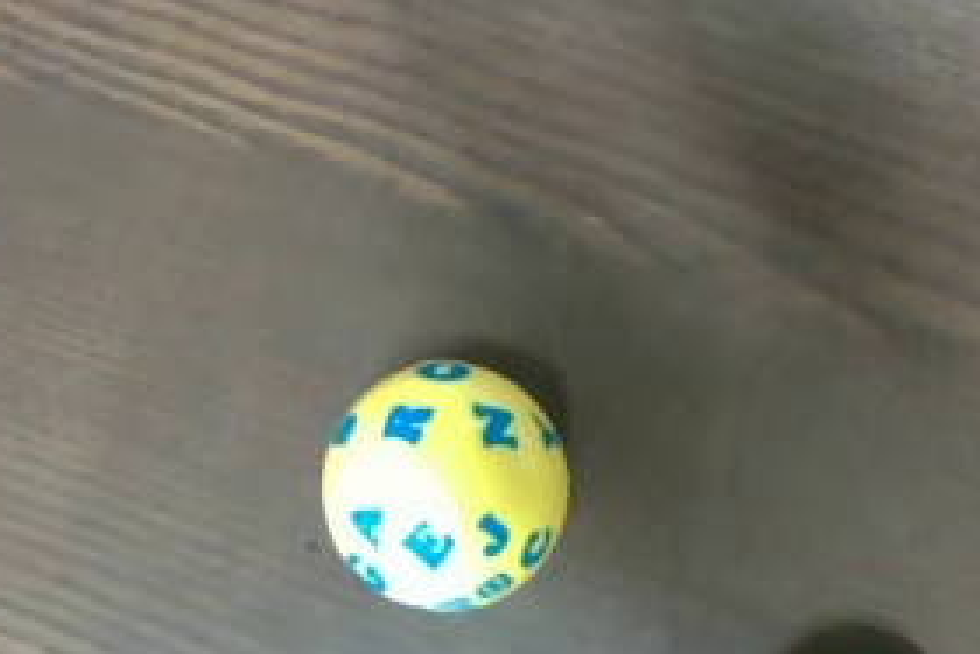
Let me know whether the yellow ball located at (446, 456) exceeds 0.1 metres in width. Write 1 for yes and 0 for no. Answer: 0
